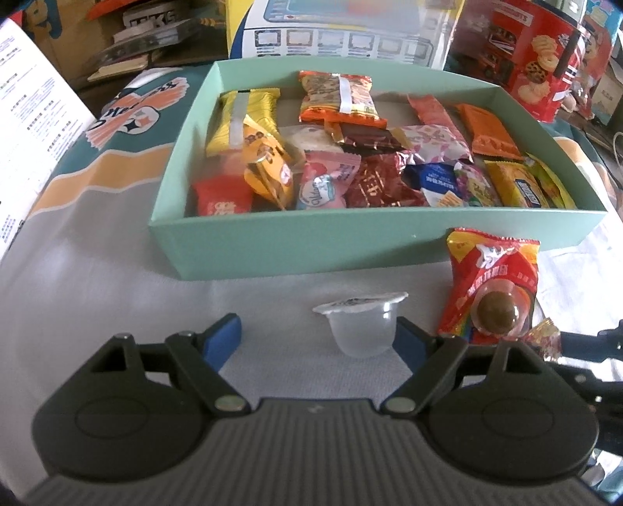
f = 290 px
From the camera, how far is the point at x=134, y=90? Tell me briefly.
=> About 34.4 cm from the camera.
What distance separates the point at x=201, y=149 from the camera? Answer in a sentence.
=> The point at x=201, y=149 sits about 22.1 cm away.
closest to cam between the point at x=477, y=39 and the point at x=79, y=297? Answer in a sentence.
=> The point at x=79, y=297 is closest.
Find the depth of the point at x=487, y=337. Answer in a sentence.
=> The depth is 15.4 cm.
